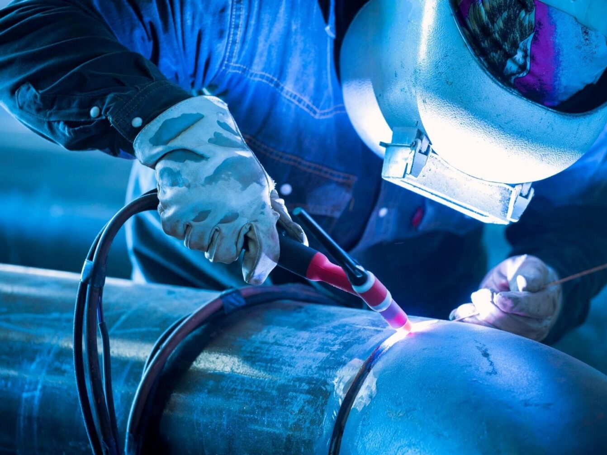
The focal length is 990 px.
Question: How wide is the white work glove seen at column 214, row 187, so I know how far to open the claw? Round it.
Answer: About 0.13 m.

Question: What's the depth of the jacket cuff seen at column 144, row 108 in this frame? Round it.
Answer: It's roughly 1.11 m from the lens.

Question: What's the distance between the jacket cuff seen at column 144, row 108 and the welding torch seen at column 339, row 272? Round it.
Answer: Roughly 0.28 m in a straight line.

